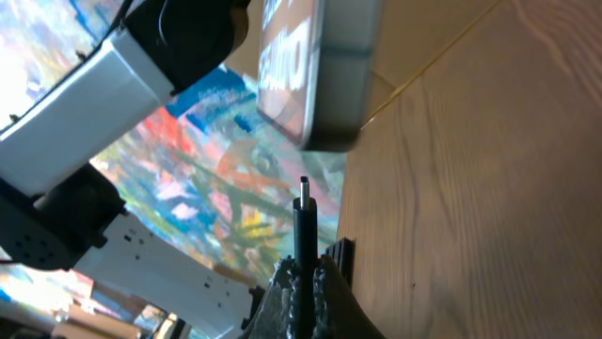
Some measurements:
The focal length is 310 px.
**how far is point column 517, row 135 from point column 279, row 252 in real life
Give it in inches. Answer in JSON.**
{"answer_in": 45.8}

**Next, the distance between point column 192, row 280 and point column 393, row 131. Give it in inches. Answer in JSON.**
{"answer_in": 19.3}

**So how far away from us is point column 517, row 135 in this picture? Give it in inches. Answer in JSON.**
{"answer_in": 14.5}

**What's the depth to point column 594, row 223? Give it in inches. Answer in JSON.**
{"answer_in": 10.1}

